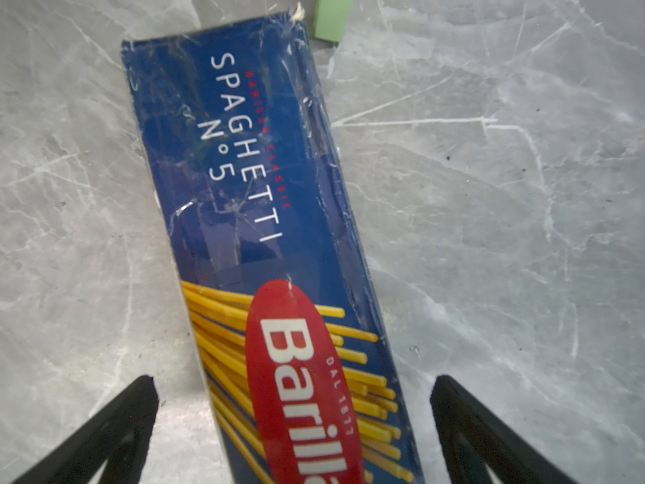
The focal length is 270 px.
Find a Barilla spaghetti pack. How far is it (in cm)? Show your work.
Position in the image: (305, 390)
Endpoints: (182, 285), (357, 239)
Size in the image = √((357 − 182)² + (285 − 239)²) = 181 px
Actual size ≈ 6.6 cm
Depth = focal length × actual size ÷ size in the image = 270 × 6.6 ÷ 181 = 9.8 cm
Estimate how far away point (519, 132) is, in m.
0.149
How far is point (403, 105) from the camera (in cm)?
14.3
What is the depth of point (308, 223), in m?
0.100
